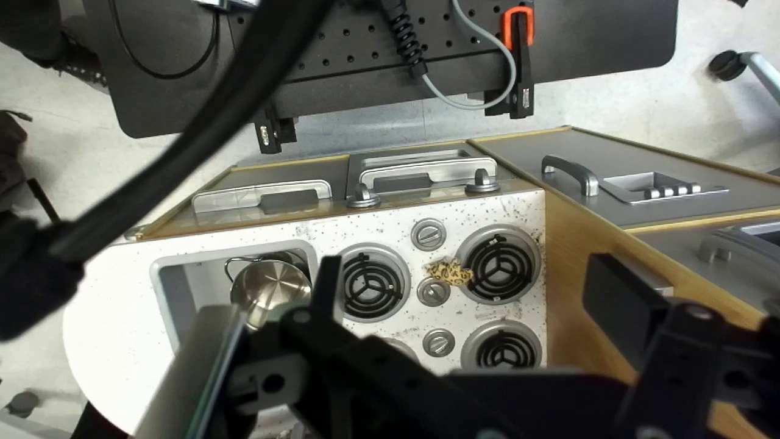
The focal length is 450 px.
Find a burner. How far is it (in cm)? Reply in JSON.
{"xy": [499, 264], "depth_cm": 68.2}
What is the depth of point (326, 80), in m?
0.497
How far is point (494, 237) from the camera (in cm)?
67.2
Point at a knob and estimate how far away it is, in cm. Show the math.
Location: (432, 294)
Endpoints: (417, 287), (448, 297)
Size in pixels = √((448 − 417)² + (297 − 287)²) = 33 px
Real size ≈ 5.2 cm
Distance = focal length × real size / size in pixels = 450 × 5.2 / 33 = 70.9 cm
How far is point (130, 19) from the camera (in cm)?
46.2
